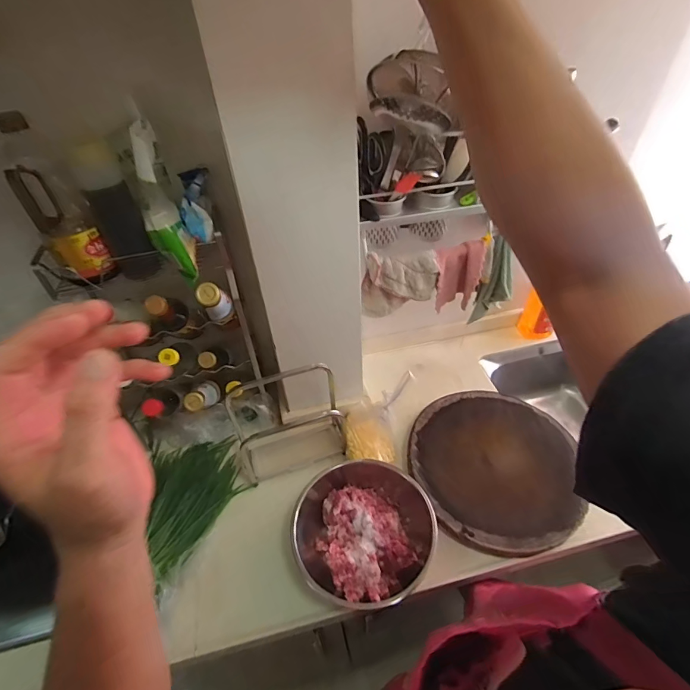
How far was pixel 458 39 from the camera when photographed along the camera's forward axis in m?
0.230

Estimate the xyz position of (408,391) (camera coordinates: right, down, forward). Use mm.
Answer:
(163, 119, 1003)

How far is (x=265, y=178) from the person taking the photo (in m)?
0.574

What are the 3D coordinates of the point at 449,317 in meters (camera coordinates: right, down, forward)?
(0.306, -0.079, 1.145)

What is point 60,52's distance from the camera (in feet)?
1.775

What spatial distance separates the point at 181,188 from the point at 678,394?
75.7 cm

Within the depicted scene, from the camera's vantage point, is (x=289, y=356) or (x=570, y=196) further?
(x=289, y=356)

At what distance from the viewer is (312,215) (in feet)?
2.073

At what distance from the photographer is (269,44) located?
48.4 cm

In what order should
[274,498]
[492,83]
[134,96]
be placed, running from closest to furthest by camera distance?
[492,83], [134,96], [274,498]

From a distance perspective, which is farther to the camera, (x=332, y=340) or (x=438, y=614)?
(x=438, y=614)

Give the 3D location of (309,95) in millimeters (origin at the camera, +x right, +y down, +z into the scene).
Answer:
(-48, -337, 531)

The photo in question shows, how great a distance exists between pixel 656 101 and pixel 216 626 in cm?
209.2

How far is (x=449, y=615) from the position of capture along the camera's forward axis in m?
0.953

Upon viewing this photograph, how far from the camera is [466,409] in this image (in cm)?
93.2

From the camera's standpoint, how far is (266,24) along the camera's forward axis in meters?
0.470

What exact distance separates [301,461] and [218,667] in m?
0.837

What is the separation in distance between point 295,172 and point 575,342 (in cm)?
45.9

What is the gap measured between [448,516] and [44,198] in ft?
2.865

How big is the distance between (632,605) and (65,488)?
316 mm

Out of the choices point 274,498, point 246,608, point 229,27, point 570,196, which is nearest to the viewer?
point 570,196

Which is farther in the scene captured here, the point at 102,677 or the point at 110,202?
the point at 110,202

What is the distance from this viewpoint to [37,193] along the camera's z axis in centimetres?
59.4
